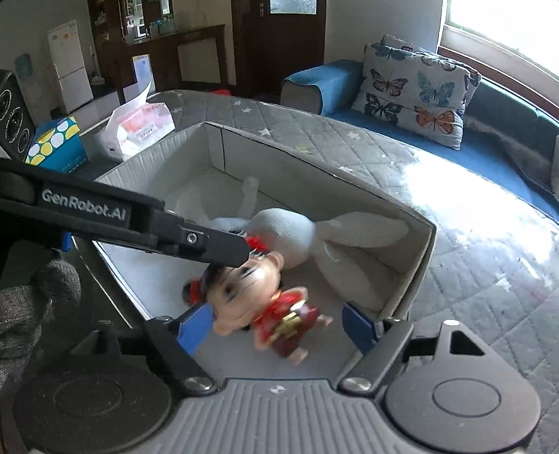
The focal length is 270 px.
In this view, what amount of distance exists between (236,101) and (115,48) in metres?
3.888

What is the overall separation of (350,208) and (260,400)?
0.201 m

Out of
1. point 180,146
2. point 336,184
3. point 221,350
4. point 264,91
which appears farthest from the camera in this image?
point 264,91

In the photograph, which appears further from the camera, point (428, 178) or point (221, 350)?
point (428, 178)

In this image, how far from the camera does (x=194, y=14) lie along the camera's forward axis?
1855 mm

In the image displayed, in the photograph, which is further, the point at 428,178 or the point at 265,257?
the point at 428,178

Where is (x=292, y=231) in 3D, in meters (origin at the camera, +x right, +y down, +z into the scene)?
(0.010, 0.003, 0.207)

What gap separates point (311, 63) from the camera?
186.5cm

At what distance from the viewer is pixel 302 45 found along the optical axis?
180.3 centimetres

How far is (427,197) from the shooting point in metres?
0.321

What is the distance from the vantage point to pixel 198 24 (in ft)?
6.285

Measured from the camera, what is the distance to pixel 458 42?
139.5cm

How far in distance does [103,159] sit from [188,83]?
258.5cm

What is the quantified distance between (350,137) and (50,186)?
0.430 meters

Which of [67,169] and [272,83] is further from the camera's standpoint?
[272,83]

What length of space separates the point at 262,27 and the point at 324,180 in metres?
2.367

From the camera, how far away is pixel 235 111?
0.504m

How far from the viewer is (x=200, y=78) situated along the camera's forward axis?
2350mm

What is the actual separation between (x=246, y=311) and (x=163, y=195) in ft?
0.685

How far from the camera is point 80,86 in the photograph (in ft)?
8.856

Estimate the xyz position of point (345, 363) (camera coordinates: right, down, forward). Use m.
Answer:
(0.050, 0.101, 0.180)

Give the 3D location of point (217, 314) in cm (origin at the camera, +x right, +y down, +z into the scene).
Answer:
(-4.1, 5.9, 17.1)

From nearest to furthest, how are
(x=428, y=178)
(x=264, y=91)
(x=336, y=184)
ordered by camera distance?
(x=336, y=184) < (x=428, y=178) < (x=264, y=91)
